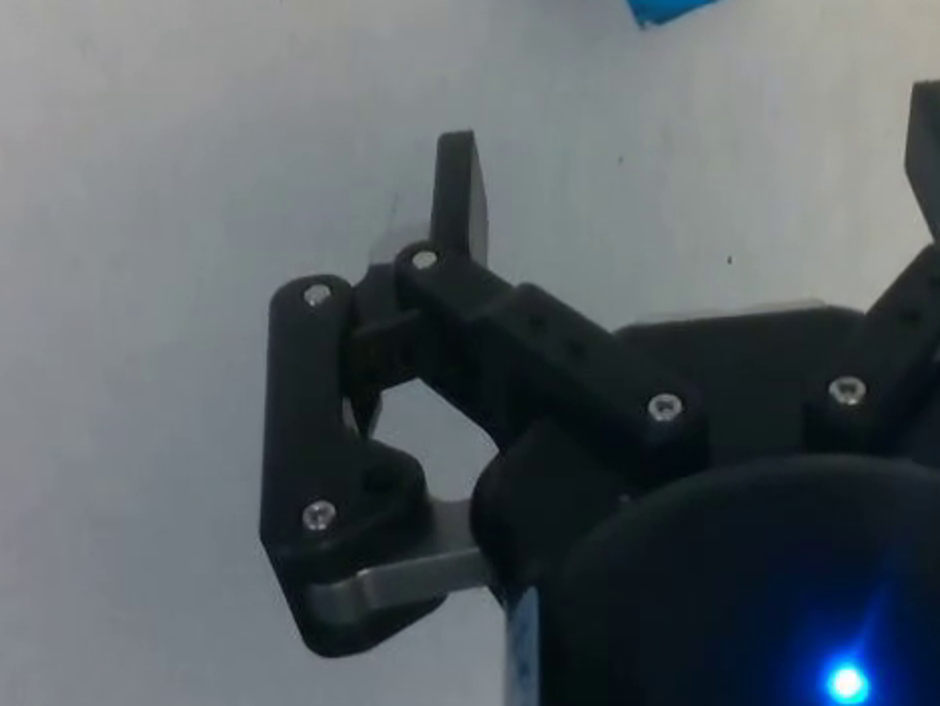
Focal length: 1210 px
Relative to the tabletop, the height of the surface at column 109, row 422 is 0.000 m.
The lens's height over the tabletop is 0.381 m.
